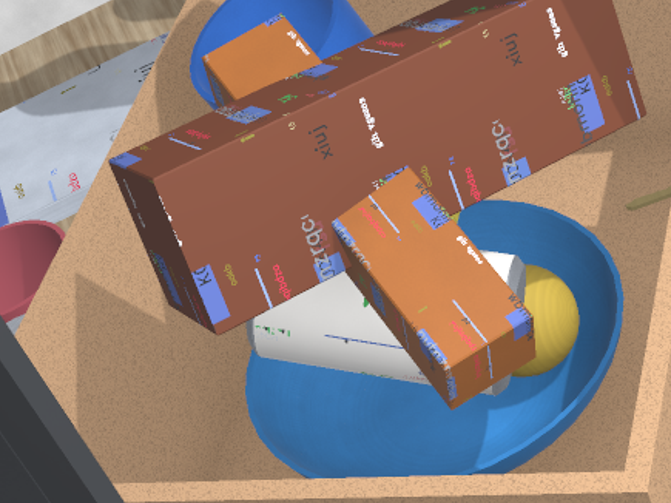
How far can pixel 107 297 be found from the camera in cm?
83.0

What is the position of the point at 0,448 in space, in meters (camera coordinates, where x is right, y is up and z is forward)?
(-0.064, -0.037, 0.333)

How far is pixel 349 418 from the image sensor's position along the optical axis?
0.897 meters

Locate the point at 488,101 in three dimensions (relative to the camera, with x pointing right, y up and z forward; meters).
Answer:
(0.067, 0.066, 0.763)

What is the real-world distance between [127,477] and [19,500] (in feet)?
1.629

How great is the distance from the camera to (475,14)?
0.773 meters

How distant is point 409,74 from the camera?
2.445 feet

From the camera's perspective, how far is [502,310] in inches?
27.87

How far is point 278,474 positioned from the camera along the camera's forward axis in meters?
0.895

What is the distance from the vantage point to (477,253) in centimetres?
72.4

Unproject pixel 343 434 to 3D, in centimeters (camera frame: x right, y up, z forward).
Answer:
(0.4, -9.3, 88.7)

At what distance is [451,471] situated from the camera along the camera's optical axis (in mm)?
848

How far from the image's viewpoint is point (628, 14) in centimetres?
93.3
